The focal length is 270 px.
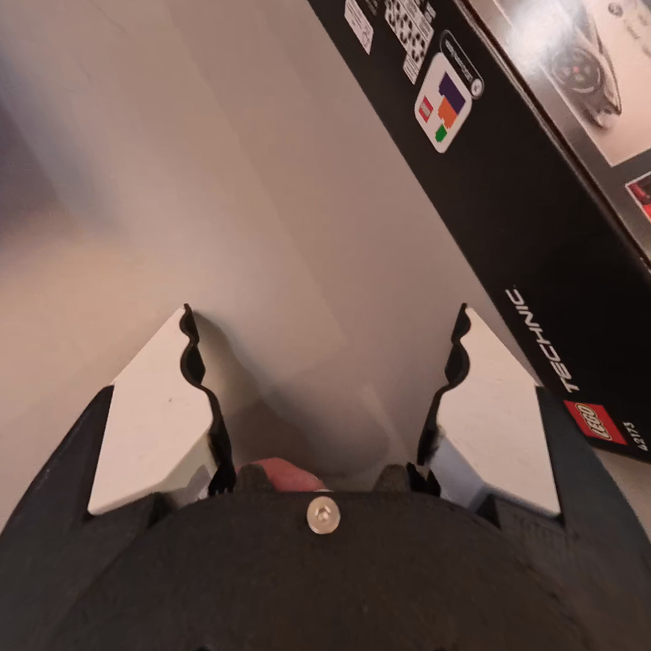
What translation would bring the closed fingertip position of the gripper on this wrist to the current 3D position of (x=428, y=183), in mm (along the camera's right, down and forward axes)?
(60, -67, 7)

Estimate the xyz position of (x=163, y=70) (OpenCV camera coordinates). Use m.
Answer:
(-0.098, -0.155, 0.166)

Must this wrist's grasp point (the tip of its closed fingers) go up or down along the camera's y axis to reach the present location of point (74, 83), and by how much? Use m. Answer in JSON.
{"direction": "up", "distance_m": 0.127}

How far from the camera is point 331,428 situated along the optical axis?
0.140 meters

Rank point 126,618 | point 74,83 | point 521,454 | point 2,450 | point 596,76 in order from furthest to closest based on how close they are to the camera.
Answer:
point 74,83, point 2,450, point 596,76, point 521,454, point 126,618

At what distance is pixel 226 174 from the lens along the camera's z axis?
158mm

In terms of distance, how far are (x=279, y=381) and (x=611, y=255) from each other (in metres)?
0.143

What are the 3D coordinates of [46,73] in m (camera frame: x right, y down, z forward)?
(-0.163, -0.148, 0.160)

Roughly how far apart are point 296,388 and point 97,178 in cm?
16.1

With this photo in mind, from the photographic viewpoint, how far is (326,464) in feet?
0.450

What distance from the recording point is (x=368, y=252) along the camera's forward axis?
15.7cm

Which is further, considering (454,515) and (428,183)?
(428,183)

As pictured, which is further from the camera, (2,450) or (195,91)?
(195,91)

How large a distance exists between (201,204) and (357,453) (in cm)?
16.0

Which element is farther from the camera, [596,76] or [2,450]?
[2,450]

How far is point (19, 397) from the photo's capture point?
0.432ft

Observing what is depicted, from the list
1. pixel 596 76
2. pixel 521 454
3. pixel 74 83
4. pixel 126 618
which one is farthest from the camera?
pixel 74 83

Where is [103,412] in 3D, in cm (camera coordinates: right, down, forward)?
(-5.9, 2.3, 7.3)

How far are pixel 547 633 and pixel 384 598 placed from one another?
22mm

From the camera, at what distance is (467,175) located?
0.436 ft

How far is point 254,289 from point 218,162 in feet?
0.260

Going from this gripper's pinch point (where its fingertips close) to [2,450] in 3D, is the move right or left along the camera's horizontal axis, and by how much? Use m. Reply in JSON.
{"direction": "left", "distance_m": 0.151}

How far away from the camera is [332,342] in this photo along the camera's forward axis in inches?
5.80

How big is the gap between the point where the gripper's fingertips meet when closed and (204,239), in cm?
7.5

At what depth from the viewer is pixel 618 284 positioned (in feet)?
0.320

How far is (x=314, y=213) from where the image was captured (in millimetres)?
158

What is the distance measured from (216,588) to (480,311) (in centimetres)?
16.2
